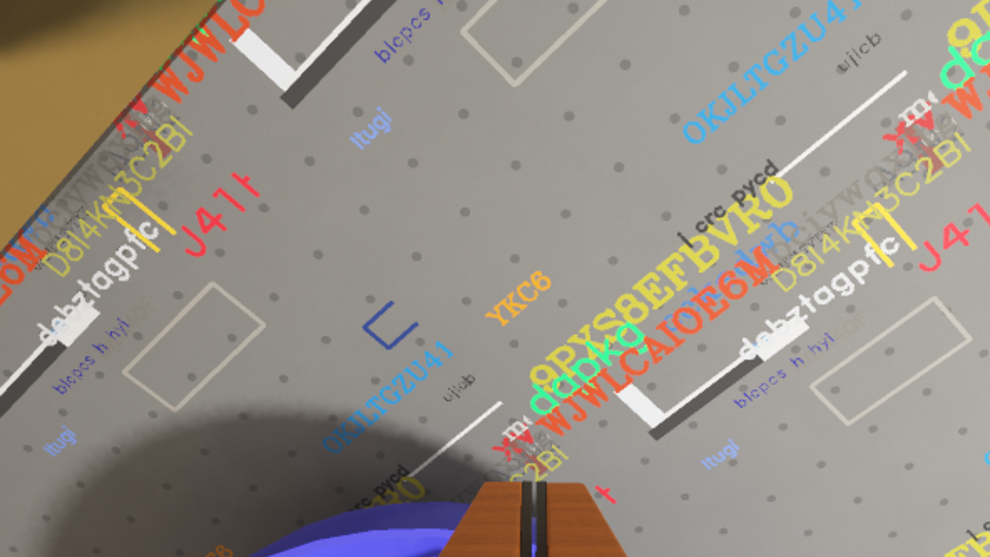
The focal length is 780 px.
which direction should the robot hand go, and how much, to face the spot at pixel (923, 497) straight on
Measure in metres. Answer: right 0.133 / down 0.096
Checking alignment with the spot at pixel (860, 298): does the arm go left or right? Answer: right
What's the depth to the spot at pixel (860, 298) (metres)? Number only. Answer: 0.238
The spot at pixel (923, 497) — how far ahead of the fingertips along the approach axis (metres)? Number only. Answer: 0.104
